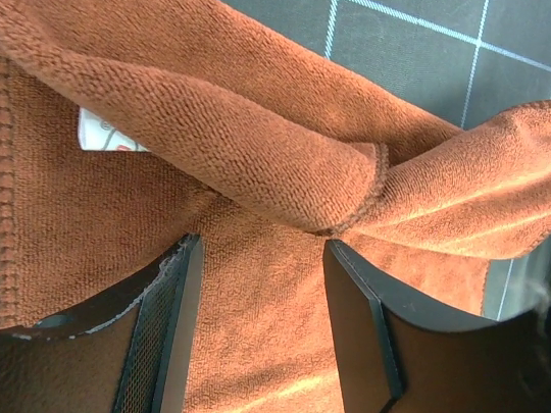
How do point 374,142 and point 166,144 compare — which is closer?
point 166,144

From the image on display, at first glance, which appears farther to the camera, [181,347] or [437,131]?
[437,131]

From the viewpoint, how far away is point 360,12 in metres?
0.174

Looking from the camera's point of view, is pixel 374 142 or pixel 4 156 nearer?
pixel 4 156

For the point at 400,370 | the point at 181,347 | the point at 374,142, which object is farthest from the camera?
the point at 374,142

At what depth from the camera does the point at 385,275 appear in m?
0.105

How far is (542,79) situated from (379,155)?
7.66 inches

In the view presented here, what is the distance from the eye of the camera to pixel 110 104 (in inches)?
4.08

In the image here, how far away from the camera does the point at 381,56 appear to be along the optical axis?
0.611 ft

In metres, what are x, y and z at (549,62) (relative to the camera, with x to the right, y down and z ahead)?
(0.190, -0.100, 0.275)

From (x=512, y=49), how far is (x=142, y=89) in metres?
0.240

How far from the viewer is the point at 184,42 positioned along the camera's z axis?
0.124 metres

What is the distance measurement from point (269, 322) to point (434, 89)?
14.8 cm

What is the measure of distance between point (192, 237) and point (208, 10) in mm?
77

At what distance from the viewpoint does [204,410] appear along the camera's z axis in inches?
6.80

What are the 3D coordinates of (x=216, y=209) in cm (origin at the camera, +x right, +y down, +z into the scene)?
(-2.3, 0.1, 15.4)

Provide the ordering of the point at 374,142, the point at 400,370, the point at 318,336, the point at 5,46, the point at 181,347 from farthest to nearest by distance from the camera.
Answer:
the point at 318,336 > the point at 374,142 > the point at 181,347 > the point at 5,46 > the point at 400,370

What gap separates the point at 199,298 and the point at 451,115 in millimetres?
171

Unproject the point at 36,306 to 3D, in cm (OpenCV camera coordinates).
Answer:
(-7.6, 3.2, 12.6)

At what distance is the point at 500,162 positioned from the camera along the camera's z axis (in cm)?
17.4

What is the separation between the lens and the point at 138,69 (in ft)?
0.348

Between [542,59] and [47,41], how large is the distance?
0.298 metres

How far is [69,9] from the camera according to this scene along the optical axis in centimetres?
10.4
